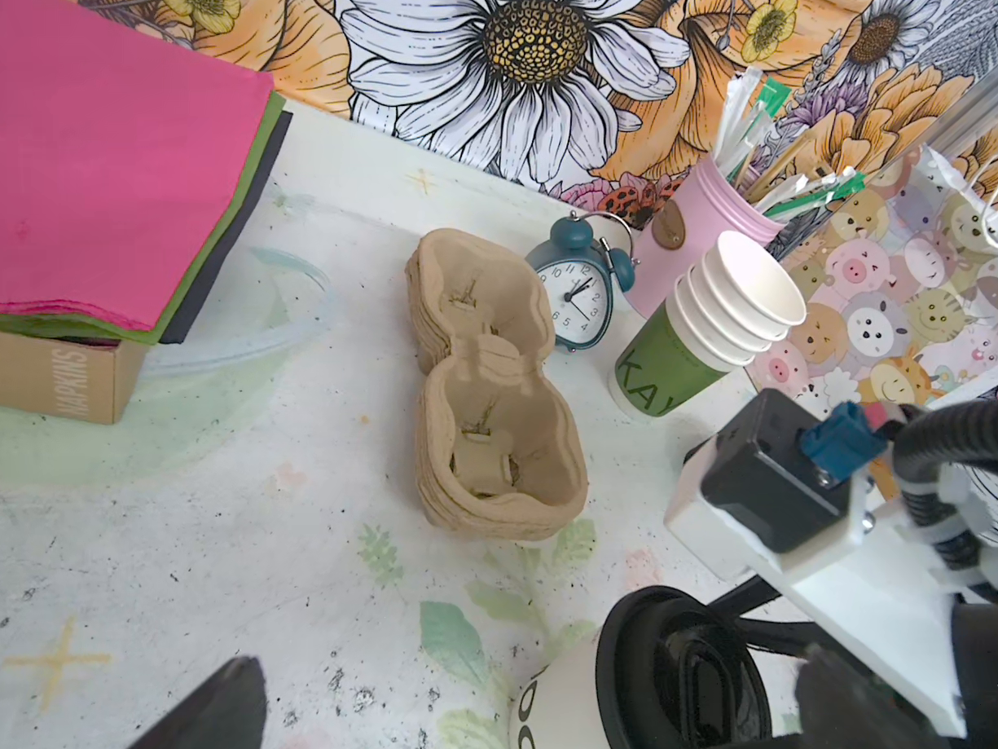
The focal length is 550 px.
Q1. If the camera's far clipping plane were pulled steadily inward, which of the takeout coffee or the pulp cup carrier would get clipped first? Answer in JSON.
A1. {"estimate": "the pulp cup carrier"}

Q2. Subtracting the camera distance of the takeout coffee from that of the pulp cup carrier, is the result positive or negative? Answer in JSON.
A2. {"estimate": "positive"}

